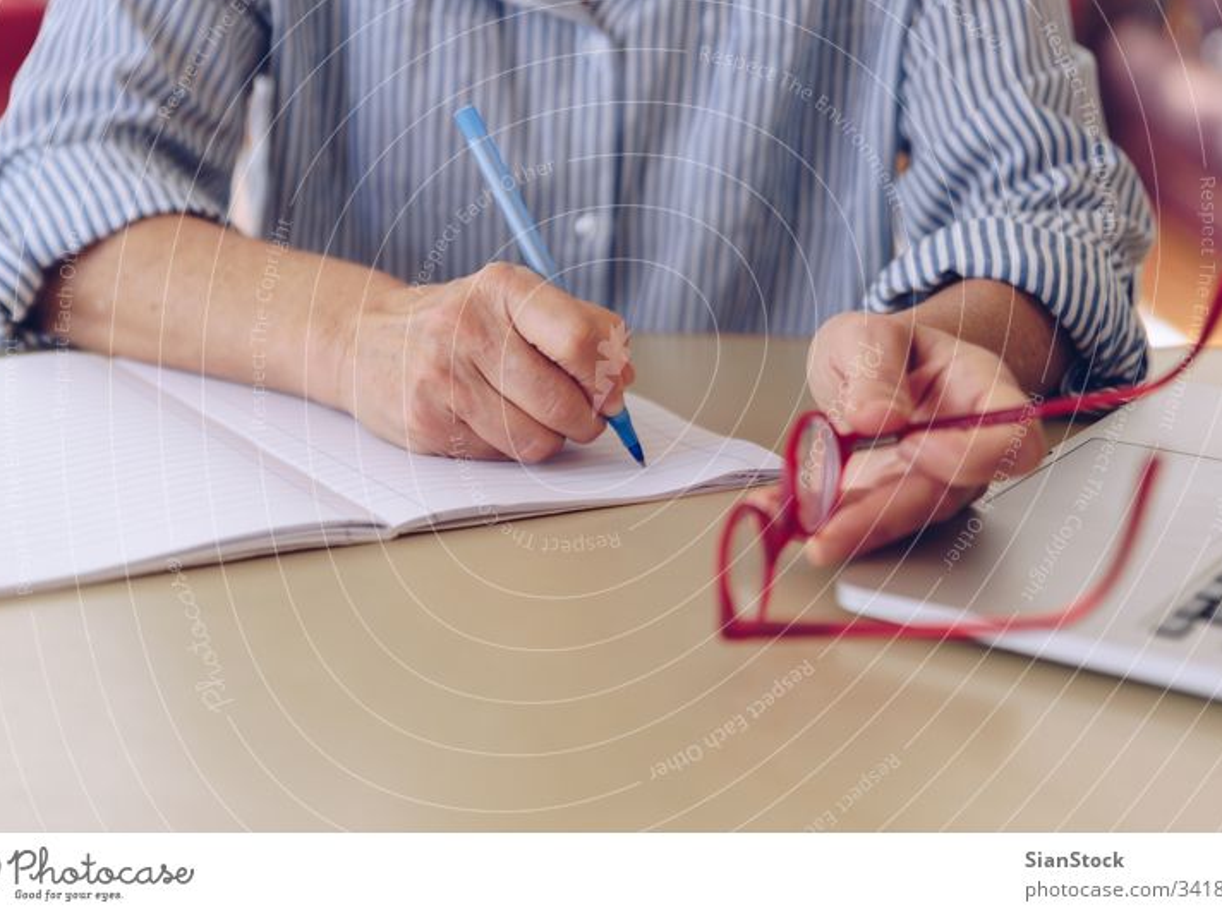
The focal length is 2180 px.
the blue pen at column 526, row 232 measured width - 1 cm
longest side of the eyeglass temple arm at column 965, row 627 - 12 cm
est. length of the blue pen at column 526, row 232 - 15 cm
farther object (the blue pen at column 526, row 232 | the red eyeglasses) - the blue pen
